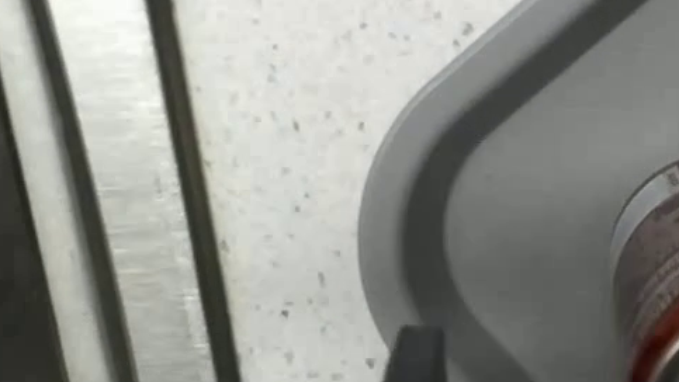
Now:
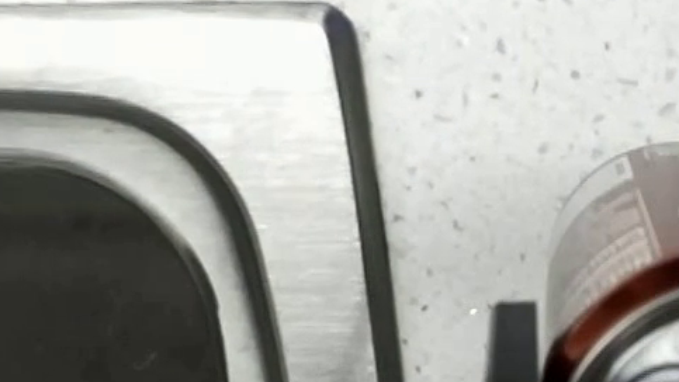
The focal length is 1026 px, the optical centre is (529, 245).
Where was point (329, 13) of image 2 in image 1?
out of view
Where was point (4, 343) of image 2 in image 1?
out of view
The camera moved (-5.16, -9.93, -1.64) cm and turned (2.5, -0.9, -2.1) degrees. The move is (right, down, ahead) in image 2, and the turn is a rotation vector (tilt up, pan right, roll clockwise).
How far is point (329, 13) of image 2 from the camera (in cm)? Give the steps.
Match in image 1: out of view, so can't triangulate
Estimated depth ≈ 25.6 cm
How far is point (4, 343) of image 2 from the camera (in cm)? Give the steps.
Match in image 1: out of view, so can't triangulate
Estimated depth ≈ 42.6 cm
